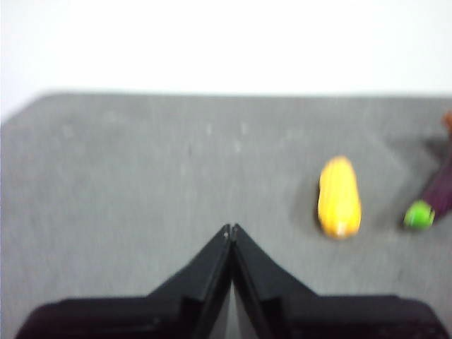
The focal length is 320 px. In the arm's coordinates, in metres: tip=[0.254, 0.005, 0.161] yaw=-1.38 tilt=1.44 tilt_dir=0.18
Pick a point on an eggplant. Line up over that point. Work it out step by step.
Eggplant: pixel (433, 201)
Going straight down, the gripper lands: below the picture
Offset right in the picture ≈ 0.222 m
Offset up in the picture ≈ 0.186 m
Picture right, in the arm's axes = (cos(yaw), sin(yaw)) = (cos(-1.38), sin(-1.38)) = (0.190, -0.982)
Picture up, in the arm's axes = (-sin(yaw), cos(yaw)) = (0.982, 0.190)
Move = offset right × picture right + offset up × picture up = 0.222 × (0.190, -0.982) + 0.186 × (0.982, 0.190) = (0.225, -0.183) m
New position = tip + move = (0.254, 0.005) + (0.225, -0.183) = (0.479, -0.178) m
Length of the move = √(0.225² + (-0.183)²) = 0.290 m
Lined up to begin with (within 0.02 m)? 0.290 ≥ 0.02, so no
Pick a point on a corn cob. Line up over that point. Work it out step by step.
Corn cob: pixel (338, 197)
Going straight down, the gripper lands: below the picture
Offset right in the picture ≈ 0.119 m
Offset up in the picture ≈ 0.185 m
Picture right, in the arm's axes = (cos(yaw), sin(yaw)) = (cos(-1.38), sin(-1.38)) = (0.190, -0.982)
Picture up, in the arm's axes = (-sin(yaw), cos(yaw)) = (0.982, 0.190)
Move = offset right × picture right + offset up × picture up = 0.119 × (0.190, -0.982) + 0.185 × (0.982, 0.190) = (0.204, -0.082) m
New position = tip + move = (0.254, 0.005) + (0.204, -0.082) = (0.458, -0.077) m
Length of the move = √(0.204² + (-0.082)²) = 0.220 m
Lined up to begin with (within 0.02 m)? 0.220 ≥ 0.02, so no
